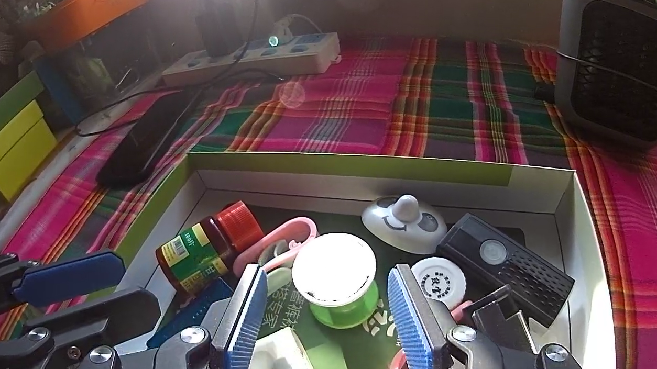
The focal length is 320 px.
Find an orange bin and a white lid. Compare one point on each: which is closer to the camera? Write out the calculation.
Orange bin: pixel (86, 11), depth ≈ 33.5 cm
White lid: pixel (334, 269), depth ≈ 12.6 cm
Depths: 12.6 < 33.5
Closer: white lid
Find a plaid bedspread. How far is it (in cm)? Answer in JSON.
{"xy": [398, 96], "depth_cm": 27.3}
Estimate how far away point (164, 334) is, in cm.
12.8
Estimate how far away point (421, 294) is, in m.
0.096
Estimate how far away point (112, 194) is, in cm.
25.4
